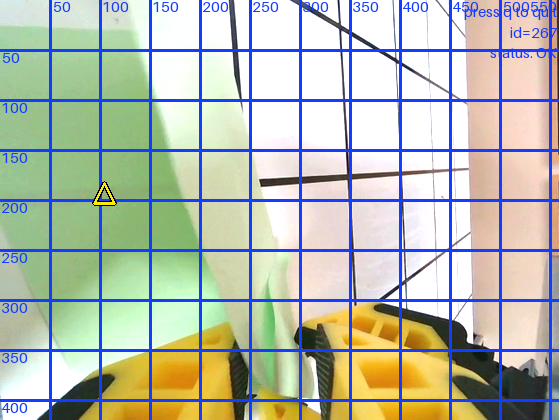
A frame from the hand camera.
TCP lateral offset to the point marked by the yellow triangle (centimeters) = 5.8 left
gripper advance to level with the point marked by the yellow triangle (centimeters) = 3.4
